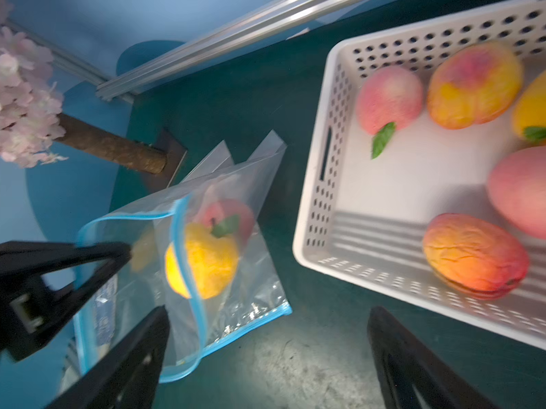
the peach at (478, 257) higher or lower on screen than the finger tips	higher
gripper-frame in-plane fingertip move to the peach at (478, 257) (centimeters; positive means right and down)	17.5, 4.1
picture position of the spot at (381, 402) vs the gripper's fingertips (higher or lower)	lower
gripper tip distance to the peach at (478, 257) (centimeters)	19.8
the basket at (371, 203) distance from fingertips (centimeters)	25.0
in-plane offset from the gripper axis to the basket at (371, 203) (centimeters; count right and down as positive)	13.8, 5.8
